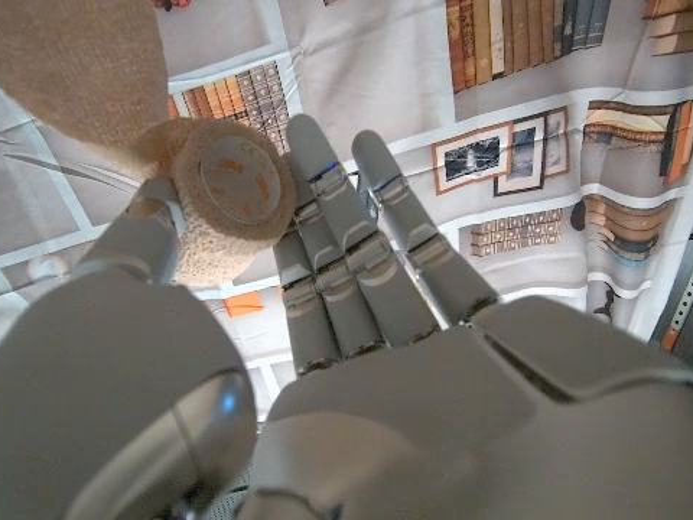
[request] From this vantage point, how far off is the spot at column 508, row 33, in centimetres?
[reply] ~45.9 cm
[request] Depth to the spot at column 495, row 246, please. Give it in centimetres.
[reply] ~58.4 cm
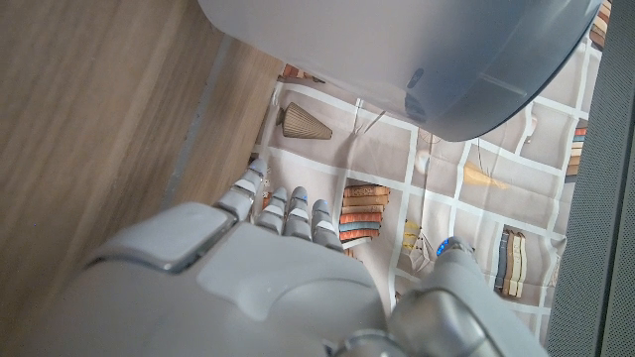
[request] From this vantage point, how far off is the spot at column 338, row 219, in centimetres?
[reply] ~53.7 cm
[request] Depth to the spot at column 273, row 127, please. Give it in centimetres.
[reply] ~50.5 cm
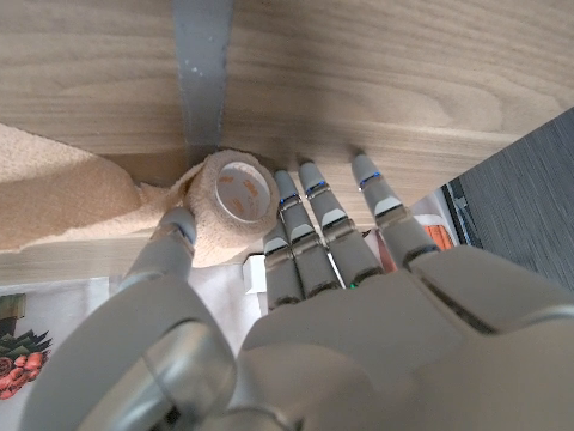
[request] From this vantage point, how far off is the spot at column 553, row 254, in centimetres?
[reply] ~113.6 cm
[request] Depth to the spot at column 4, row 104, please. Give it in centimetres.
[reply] ~10.8 cm
